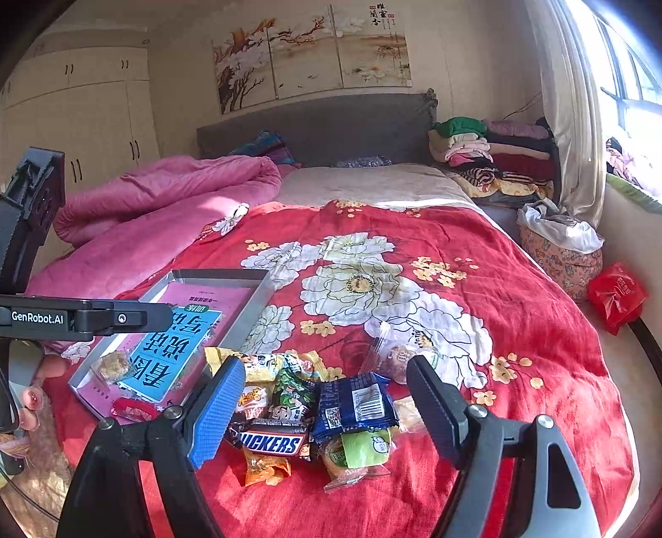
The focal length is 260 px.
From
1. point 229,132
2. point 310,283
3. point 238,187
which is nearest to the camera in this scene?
point 310,283

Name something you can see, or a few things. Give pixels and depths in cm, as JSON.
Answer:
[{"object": "pink duvet", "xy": [163, 199], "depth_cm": 72.5}, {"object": "dark-blue foil packet", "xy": [356, 406], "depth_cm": 16.5}, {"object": "green-labelled pastry", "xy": [360, 448], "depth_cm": 15.1}, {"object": "red floral quilt", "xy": [519, 299], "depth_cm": 26.7}]

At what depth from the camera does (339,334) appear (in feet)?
0.898

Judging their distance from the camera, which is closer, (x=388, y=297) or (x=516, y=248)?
(x=388, y=297)

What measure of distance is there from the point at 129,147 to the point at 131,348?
2797 mm

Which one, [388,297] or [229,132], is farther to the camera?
[229,132]

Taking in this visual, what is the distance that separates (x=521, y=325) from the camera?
233 millimetres

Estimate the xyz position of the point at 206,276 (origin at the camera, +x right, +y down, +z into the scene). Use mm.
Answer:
(-221, 10, 419)

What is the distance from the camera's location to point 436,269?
1.262 ft

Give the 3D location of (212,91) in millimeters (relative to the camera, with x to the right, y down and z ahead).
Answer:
(-1174, -1833, 1942)

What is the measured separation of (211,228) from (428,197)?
71.0 centimetres

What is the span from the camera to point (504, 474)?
0.113 meters

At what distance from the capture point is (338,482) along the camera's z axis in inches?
5.29

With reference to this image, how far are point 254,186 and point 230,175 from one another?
108 millimetres

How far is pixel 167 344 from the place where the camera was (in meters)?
0.292

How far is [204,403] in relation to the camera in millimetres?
75

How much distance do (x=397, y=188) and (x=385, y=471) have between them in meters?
0.995

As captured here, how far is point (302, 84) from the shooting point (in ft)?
6.097
